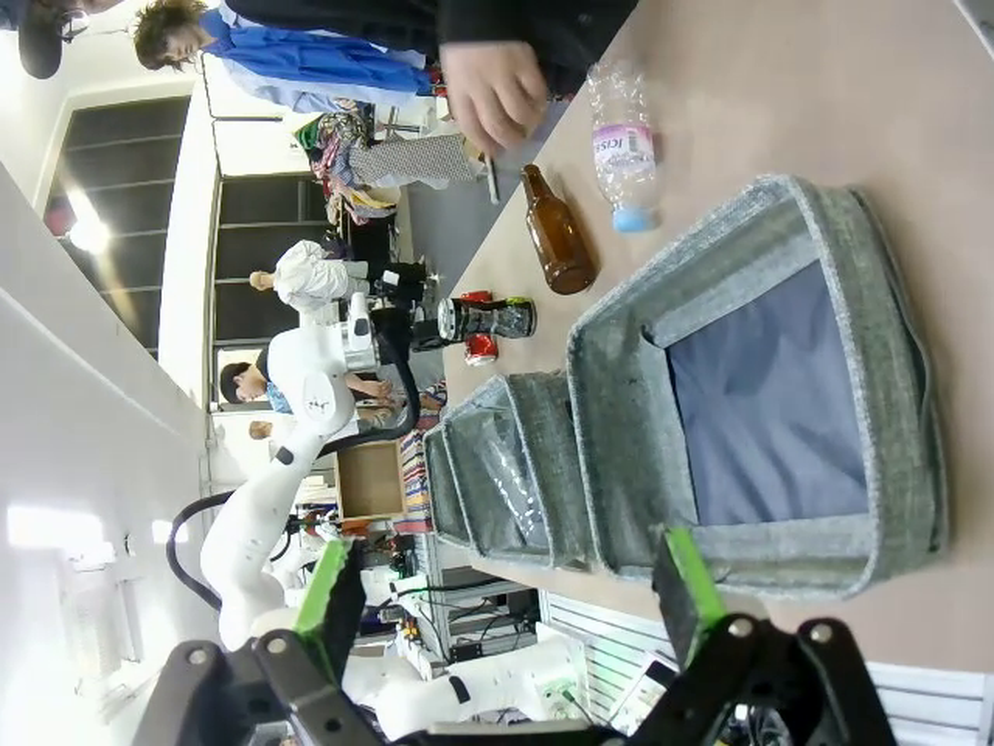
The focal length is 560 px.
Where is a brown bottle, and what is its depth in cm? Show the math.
Pixel: (561, 247)
Edge pixels: (532, 235), (573, 221)
Size in the image = sqrt((573 - 532)**2 + (235 - 221)**2) = 43 px
Physical size ~ 5.0 cm
Depth = focal length * physical size / size in the image = 560 * 5.0 / 43 = 65.1 cm
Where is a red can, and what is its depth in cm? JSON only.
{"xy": [482, 356], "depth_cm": 97.4}
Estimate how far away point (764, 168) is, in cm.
35.5
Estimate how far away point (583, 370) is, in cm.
49.4
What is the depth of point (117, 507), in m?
2.866
